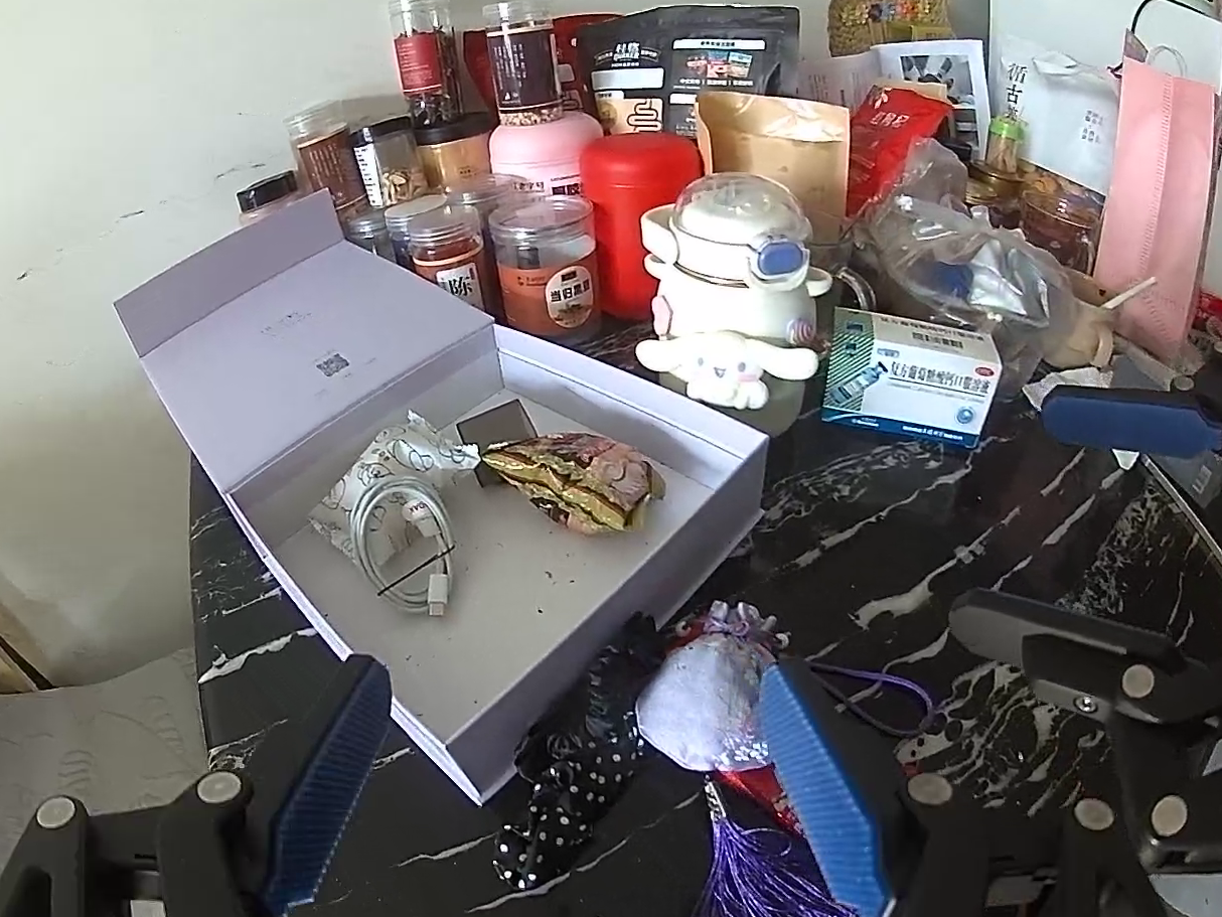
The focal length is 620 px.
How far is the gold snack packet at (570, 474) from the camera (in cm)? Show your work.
True span ≈ 5.3 cm
Endpoints: (544, 512), (598, 434)
Apparent span = √((598 − 544)² + (512 − 434)²) = 95 px
Distance from the camera = focal length × true span / apparent span = 620 × 5.3 / 95 = 34.6 cm
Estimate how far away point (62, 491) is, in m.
0.558
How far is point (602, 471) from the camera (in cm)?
33.1
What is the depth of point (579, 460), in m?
0.336
